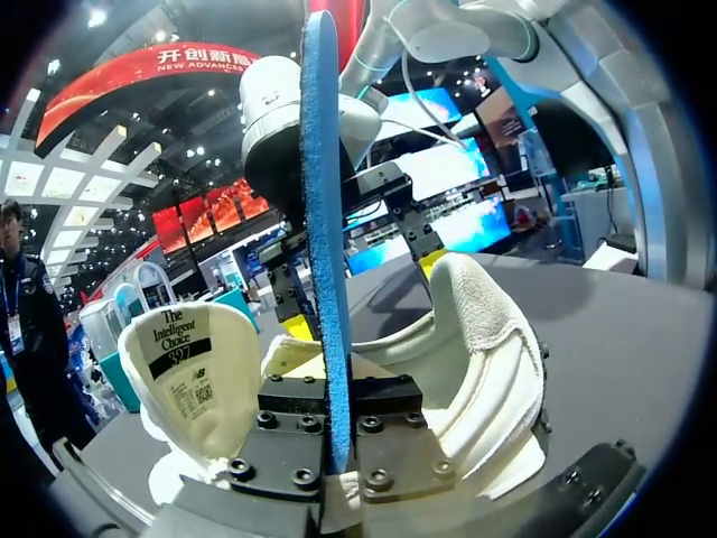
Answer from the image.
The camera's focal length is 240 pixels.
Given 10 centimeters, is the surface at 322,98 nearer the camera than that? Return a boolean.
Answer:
true
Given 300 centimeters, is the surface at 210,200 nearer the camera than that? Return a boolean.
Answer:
false
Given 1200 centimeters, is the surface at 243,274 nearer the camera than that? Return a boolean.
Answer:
true
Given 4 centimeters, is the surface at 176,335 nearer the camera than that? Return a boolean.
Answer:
false
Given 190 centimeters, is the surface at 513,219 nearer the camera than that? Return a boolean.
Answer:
false
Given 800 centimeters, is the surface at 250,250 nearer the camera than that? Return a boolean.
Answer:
true
